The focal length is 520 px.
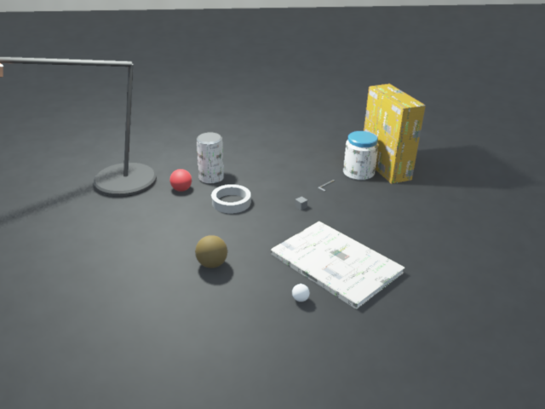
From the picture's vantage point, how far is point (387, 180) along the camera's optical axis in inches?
54.70

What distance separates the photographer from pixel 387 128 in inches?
53.11

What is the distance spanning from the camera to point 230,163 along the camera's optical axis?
146.3 cm

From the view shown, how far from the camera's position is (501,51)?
2.423m

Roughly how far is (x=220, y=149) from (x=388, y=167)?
443 millimetres

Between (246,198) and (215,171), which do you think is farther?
(215,171)

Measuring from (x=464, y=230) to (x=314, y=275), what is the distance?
1.307ft

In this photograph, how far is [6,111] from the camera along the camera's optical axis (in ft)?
5.803

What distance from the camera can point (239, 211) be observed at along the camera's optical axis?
1.248 metres

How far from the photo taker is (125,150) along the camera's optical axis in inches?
51.98

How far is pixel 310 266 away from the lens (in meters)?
1.058

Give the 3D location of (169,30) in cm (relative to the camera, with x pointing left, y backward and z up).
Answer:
(54.7, -273.7, 92.8)

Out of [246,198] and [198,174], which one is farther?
[198,174]

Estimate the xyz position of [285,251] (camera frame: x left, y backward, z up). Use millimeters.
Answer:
(-28, -1097, -100)

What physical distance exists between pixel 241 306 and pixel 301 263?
16.5cm

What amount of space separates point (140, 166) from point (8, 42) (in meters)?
1.642

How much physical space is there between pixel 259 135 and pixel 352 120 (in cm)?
33.0

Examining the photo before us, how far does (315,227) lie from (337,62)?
129.1 centimetres

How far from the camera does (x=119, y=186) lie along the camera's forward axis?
1.308 m

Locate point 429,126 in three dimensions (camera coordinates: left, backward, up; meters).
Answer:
(-0.504, -1.696, 0.250)
